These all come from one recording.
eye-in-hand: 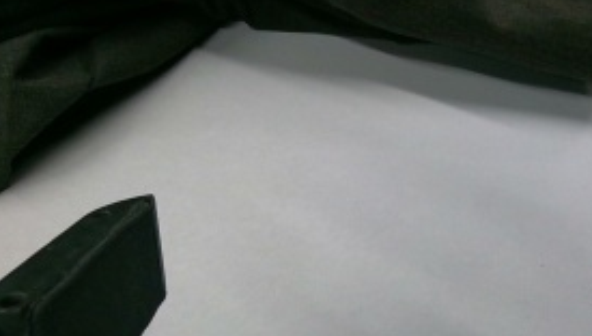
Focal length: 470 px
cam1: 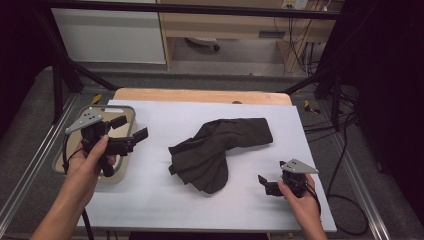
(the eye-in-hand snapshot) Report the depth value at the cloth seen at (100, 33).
roughly 195 mm

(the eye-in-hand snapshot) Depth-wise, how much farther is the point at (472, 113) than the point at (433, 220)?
roughly 32 mm

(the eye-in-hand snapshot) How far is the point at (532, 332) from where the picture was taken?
roughly 123 mm

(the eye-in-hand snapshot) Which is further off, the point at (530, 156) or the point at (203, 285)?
the point at (530, 156)

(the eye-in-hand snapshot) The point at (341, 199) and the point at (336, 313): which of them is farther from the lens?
the point at (341, 199)

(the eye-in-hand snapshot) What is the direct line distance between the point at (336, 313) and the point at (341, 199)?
roughly 41 mm

